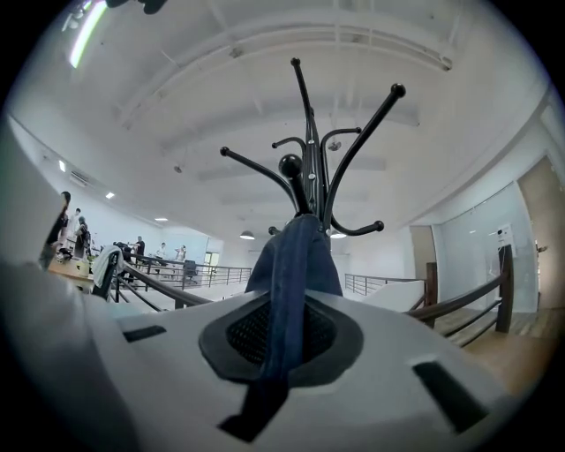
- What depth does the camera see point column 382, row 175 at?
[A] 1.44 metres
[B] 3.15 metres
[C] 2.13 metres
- B
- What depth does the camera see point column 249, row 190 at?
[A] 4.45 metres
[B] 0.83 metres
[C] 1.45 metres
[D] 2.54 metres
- A
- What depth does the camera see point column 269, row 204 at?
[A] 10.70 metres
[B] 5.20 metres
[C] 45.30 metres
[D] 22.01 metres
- B
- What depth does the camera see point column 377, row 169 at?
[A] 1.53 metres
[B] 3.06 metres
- B
